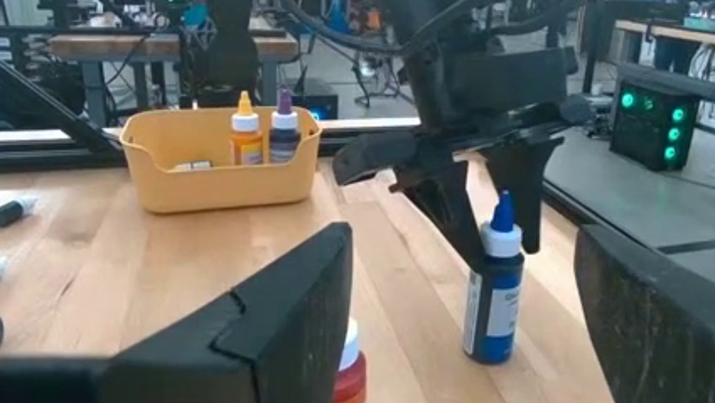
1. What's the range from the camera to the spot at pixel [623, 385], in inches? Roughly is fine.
3 in.
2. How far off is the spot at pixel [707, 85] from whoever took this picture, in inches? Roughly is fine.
118 in.
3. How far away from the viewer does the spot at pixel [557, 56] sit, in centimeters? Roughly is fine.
30 cm.
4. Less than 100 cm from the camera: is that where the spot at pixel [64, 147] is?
Yes.
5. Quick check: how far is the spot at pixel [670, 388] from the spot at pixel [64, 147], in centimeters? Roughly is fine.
79 cm.
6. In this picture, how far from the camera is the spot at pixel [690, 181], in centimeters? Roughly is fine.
311 cm.
